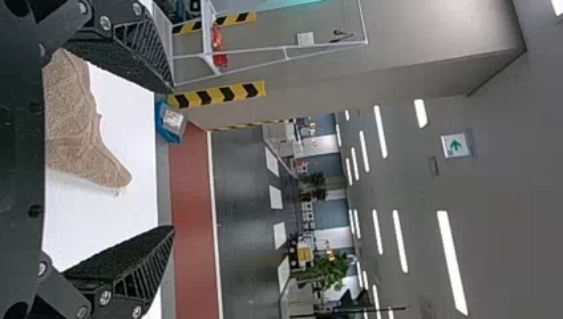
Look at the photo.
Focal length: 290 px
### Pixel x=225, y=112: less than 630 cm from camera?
Yes.

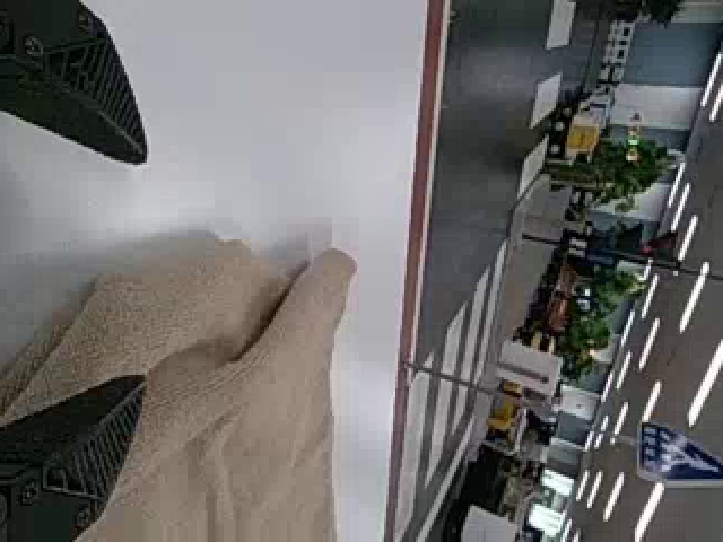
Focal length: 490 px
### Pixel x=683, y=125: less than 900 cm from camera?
No.

